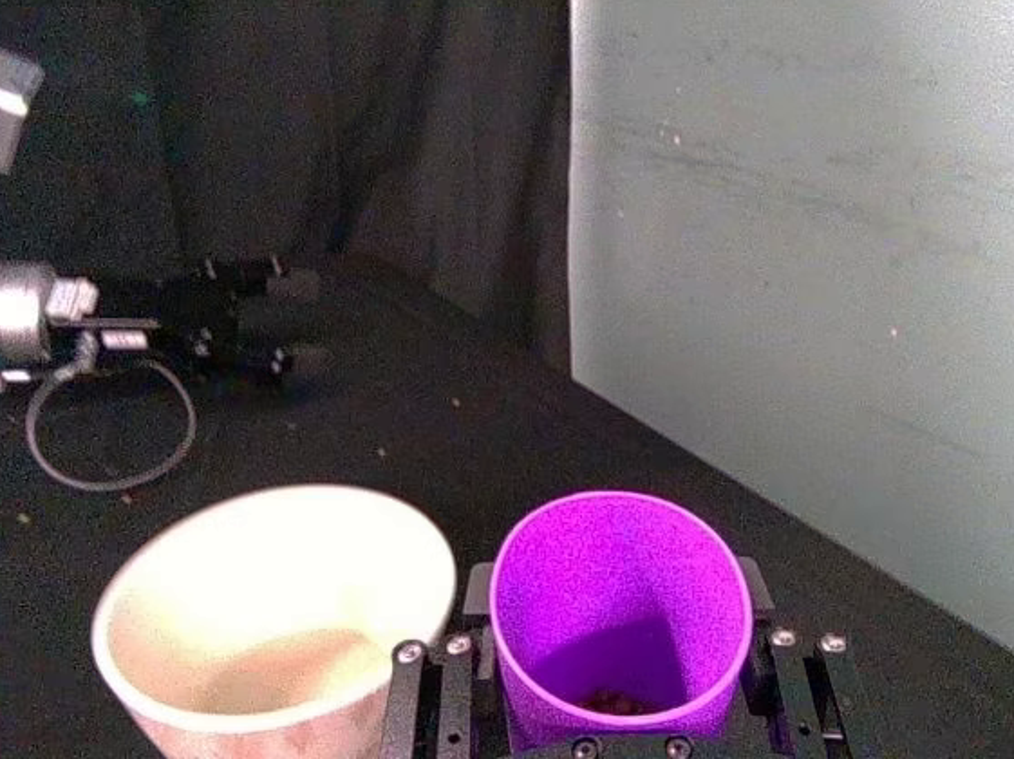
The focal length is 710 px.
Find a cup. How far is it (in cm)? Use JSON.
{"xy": [246, 633], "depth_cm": 32.8}
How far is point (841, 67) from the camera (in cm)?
70.3
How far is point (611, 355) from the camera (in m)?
1.069
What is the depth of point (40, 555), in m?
0.390
